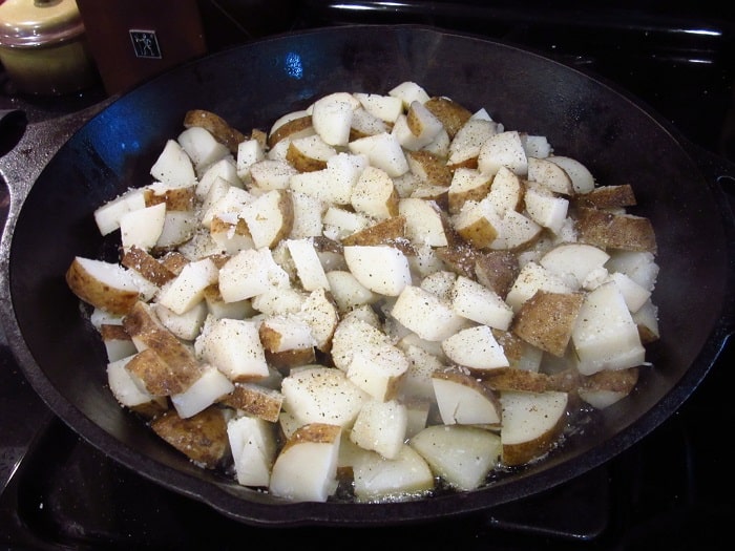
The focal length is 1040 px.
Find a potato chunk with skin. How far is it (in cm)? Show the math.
Pixel: (615, 230)
Opposite edges: (576, 221), (655, 239)
Size in pixels = sqrt((655 - 576)**2 + (239 - 221)**2) = 81 px
Physical size ~ 3.7 cm
Depth = focal length * physical size / size in pixels = 1040 * 3.7 / 81 = 47.5 cm
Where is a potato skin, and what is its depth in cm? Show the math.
Pixel: (195, 435)
Opposite edges: (153, 420), (228, 447)
Size in pixels = sqrt((228 - 153)**2 + (447 - 420)**2) = 80 px
Physical size ~ 3.2 cm
Depth = focal length * physical size / size in pixels = 1040 * 3.2 / 80 = 41.6 cm
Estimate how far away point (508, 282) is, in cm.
46.3
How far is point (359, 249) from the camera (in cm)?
46.5
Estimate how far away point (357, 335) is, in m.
0.439
